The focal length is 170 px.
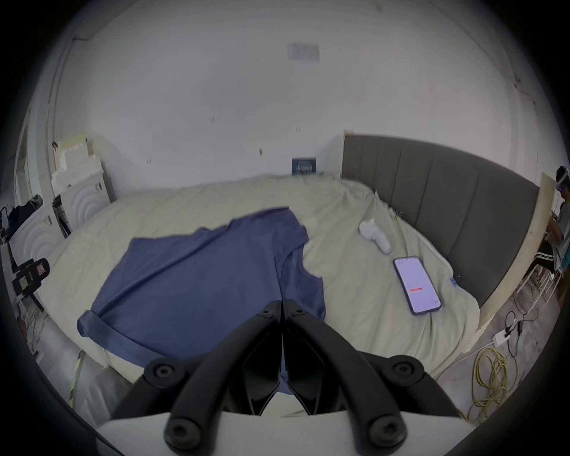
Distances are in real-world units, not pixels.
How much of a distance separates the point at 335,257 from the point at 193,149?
1239mm

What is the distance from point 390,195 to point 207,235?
2.176 ft

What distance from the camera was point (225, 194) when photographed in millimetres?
839

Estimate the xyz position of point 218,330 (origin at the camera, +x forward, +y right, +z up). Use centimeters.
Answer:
(24.9, -11.9, -18.1)

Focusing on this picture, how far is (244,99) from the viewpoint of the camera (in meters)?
0.92

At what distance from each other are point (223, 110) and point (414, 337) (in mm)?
1425

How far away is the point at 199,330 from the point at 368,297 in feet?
1.08

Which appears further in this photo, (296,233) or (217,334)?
(296,233)

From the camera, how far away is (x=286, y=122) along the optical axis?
1.02 m

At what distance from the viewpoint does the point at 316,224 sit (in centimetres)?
52.2

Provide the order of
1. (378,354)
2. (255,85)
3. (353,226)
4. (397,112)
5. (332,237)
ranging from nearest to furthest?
(378,354)
(332,237)
(353,226)
(255,85)
(397,112)

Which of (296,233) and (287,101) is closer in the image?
(296,233)

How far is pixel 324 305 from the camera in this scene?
293 mm

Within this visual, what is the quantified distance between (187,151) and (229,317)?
1.26m

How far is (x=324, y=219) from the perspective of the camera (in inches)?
21.38

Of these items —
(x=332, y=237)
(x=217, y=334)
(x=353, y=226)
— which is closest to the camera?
(x=217, y=334)

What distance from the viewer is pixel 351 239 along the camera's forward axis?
45.2 centimetres

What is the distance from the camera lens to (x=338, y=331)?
0.809 ft

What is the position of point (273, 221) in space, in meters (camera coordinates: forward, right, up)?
(0.528, -0.037, 0.023)

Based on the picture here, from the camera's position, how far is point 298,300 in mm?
298

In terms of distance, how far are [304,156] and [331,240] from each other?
89.1 centimetres

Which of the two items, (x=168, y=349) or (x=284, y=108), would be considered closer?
(x=168, y=349)

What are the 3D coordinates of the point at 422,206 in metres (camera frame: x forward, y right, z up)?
(0.391, 0.408, 0.066)
